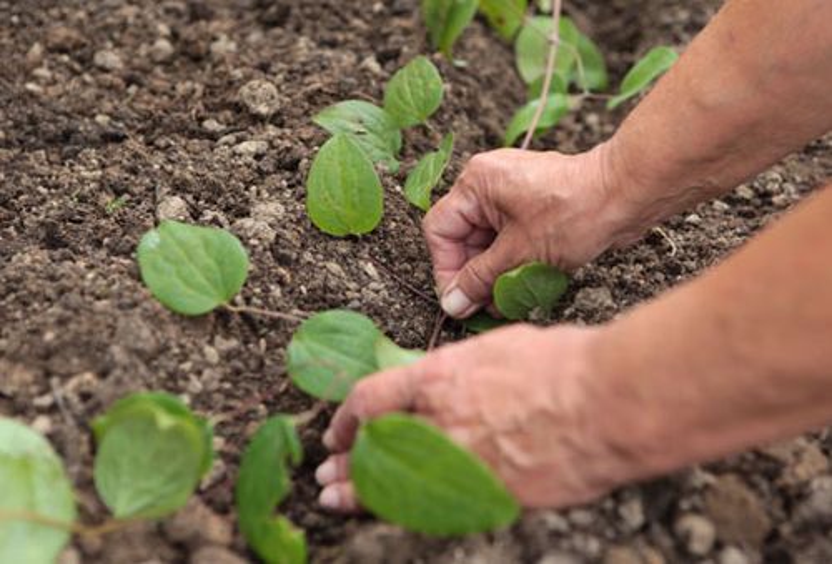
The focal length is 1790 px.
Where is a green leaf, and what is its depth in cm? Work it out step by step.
Pixel: (426, 479)
Edge pixels: (353, 446), (511, 521)
Apparent span = √((511 - 353)² + (521 - 446)²) = 175 px
Actual span ≈ 6.5 cm
Depth = focal length · actual span / apparent span = 1790 · 6.5 / 175 = 66.5 cm
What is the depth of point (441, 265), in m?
0.84
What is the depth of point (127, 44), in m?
0.99
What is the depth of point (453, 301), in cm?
82.0
